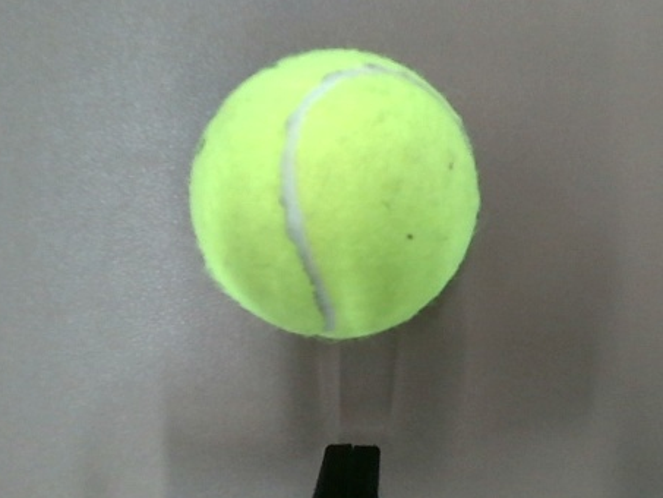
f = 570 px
Distance of the surface at (313, 274) from camera < 0.089 m? Yes or no?
no
Tell me the distance between the camera and the surface at (477, 426). Give it in m.
0.166 m
Give the depth of the surface at (0, 252) relative to the camera. Give it in m.
0.158 m
Q: distance between the surface at (578, 79) and the surface at (138, 211)? Give it in m.
0.131 m
